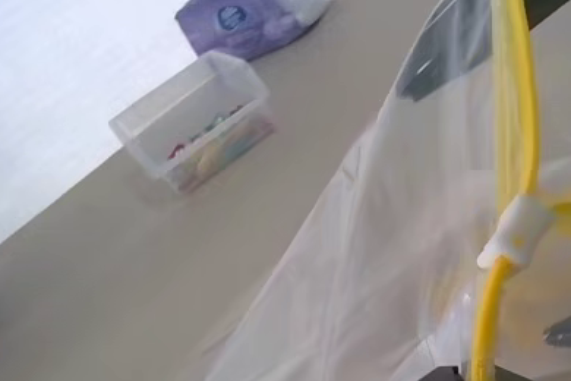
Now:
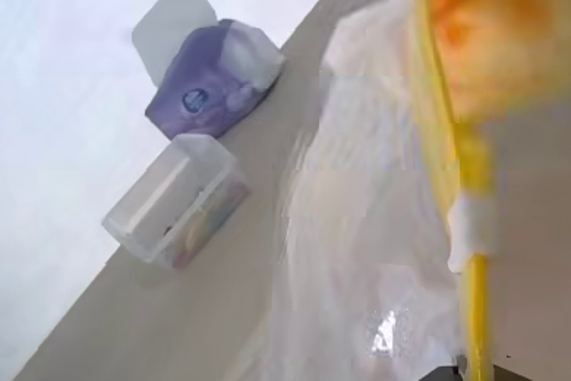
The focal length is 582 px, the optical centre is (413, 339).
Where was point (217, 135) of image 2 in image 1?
[248, 60]
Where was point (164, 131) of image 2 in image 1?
[192, 41]
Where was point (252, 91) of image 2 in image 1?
[294, 23]
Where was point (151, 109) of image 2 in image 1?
[182, 14]
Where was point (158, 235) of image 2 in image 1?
[168, 150]
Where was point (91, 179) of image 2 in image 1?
[101, 70]
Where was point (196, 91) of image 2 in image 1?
[235, 8]
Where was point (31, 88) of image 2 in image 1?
out of view
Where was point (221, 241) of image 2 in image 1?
[234, 173]
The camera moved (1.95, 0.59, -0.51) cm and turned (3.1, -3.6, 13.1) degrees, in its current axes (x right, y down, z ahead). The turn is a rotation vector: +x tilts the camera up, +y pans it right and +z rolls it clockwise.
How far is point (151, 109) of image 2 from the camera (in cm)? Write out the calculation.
Same point in image 1: (182, 14)
Lens distortion: too large to triangulate
Depth by eye ≈ 59.4 cm
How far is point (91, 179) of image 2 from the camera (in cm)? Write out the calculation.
Same point in image 1: (101, 70)
Lens distortion: too large to triangulate
Depth by eye ≈ 76.7 cm
